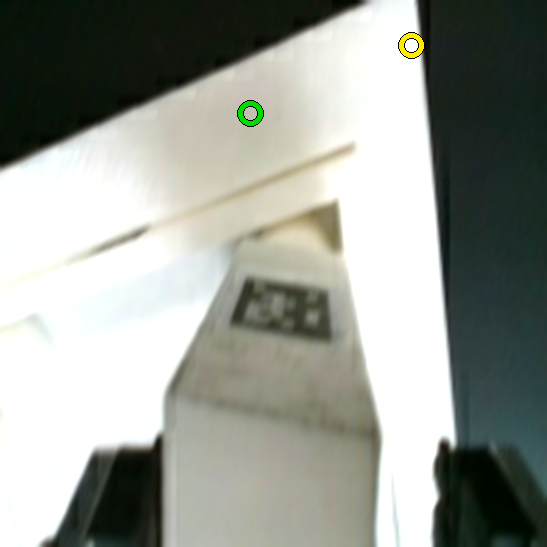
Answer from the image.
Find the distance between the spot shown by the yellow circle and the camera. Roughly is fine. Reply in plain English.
The camera sees the spot shown by the yellow circle at a depth of 105 mm.
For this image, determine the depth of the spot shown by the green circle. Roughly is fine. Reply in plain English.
From the lens, the spot shown by the green circle is about 110 mm away.
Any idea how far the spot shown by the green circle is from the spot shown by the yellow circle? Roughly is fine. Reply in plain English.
The straight-line distance between the spot shown by the green circle and the spot shown by the yellow circle is 45 mm.
